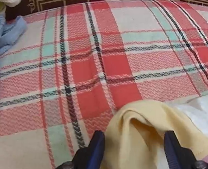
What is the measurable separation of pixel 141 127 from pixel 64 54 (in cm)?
14.6

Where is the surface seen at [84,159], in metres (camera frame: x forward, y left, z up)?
(0.084, 0.013, -0.042)

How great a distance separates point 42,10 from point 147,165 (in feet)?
1.123

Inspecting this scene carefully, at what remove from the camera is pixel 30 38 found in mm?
237

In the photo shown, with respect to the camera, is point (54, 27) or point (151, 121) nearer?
point (151, 121)

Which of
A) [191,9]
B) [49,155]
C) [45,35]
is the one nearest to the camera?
[49,155]

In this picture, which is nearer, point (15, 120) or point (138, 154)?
point (138, 154)

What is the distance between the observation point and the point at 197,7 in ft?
1.039

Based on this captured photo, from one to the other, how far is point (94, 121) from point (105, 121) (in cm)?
1.0

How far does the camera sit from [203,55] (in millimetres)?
221

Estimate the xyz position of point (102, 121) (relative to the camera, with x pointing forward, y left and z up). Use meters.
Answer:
(0.157, 0.002, -0.037)

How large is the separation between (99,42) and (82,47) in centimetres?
2.5

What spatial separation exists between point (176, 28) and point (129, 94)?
0.170 m

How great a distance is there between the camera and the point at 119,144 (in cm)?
11.1

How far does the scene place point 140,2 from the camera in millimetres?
306

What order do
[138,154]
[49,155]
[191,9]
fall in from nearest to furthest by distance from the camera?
1. [138,154]
2. [49,155]
3. [191,9]

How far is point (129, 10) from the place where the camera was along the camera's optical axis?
281mm

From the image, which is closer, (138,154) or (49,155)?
(138,154)

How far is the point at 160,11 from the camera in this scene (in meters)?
0.284

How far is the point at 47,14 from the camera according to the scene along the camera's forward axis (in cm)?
28.1

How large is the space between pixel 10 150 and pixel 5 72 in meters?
0.111

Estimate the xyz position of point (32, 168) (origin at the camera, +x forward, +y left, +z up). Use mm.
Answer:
(130, 74, -78)

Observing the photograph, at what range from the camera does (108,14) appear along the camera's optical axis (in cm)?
27.2
